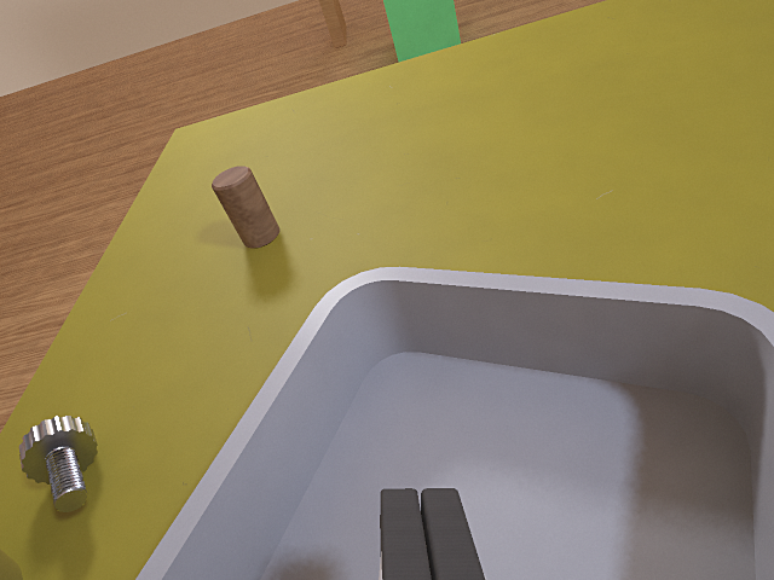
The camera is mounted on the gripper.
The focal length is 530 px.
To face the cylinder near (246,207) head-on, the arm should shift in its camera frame up.
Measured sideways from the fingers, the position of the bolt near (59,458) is 14 centimeters to the left.
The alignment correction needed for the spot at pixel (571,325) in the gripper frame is 6 centimeters to the right and 3 centimeters up.
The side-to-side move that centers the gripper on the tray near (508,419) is 4 centimeters to the right.
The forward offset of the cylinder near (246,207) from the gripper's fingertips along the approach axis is 22 centimeters.
